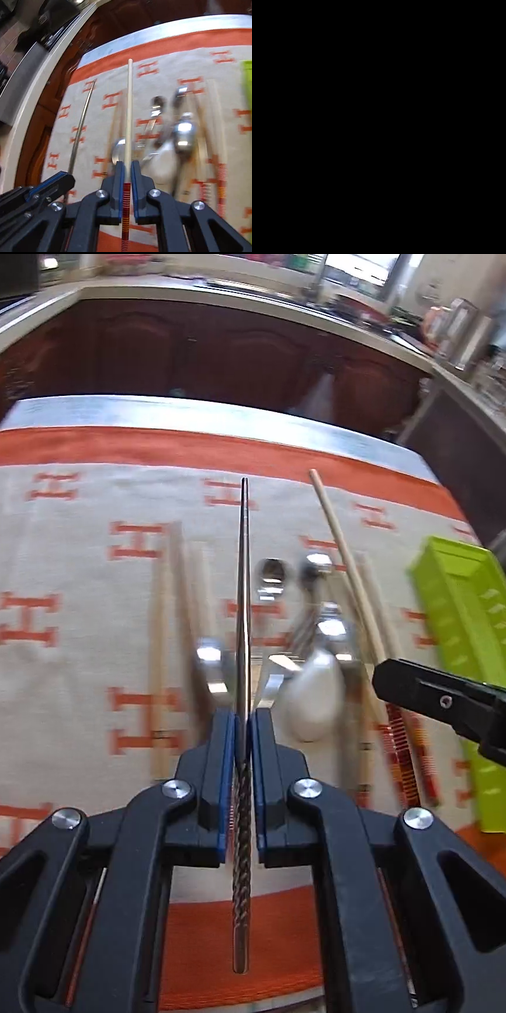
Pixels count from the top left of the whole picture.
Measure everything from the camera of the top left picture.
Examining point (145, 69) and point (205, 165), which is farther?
point (145, 69)

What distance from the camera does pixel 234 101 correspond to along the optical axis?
0.607 ft

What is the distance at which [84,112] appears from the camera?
34.5 centimetres

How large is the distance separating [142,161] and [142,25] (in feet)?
3.300

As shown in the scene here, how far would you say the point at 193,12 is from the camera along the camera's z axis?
665mm

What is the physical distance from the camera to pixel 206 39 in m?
0.261

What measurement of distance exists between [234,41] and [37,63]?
2.147 feet

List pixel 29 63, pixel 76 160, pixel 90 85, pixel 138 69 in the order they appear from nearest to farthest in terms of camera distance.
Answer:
pixel 76 160
pixel 138 69
pixel 90 85
pixel 29 63

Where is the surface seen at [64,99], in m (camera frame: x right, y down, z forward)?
(-0.201, -0.085, 0.433)

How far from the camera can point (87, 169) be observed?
27.1cm

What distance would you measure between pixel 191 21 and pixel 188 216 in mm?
480

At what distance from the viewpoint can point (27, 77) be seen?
427 millimetres

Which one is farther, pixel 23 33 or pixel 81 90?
pixel 23 33

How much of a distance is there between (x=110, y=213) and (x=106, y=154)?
199mm

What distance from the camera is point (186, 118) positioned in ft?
0.711

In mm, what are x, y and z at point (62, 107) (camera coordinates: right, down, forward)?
(-202, -60, 421)

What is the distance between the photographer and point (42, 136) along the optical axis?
1.480 ft
